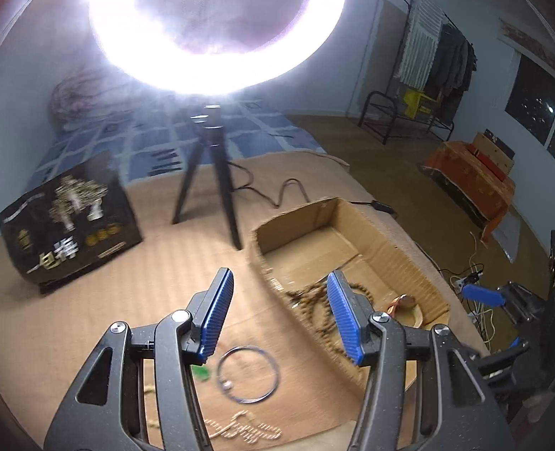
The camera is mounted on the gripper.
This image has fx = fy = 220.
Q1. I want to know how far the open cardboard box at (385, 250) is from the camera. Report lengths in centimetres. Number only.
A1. 29.8

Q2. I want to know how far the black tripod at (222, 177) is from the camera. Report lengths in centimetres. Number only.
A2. 27.6

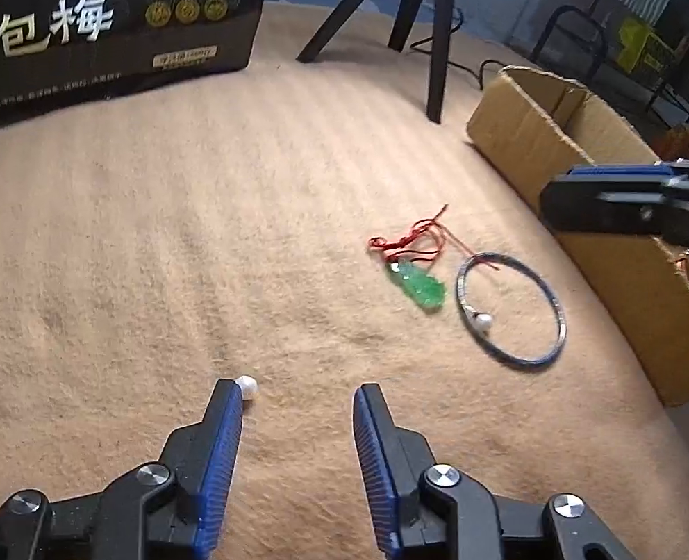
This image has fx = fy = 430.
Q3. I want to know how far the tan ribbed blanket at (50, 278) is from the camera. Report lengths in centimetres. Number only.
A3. 14.9

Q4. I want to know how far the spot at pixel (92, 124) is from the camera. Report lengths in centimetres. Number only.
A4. 20.9

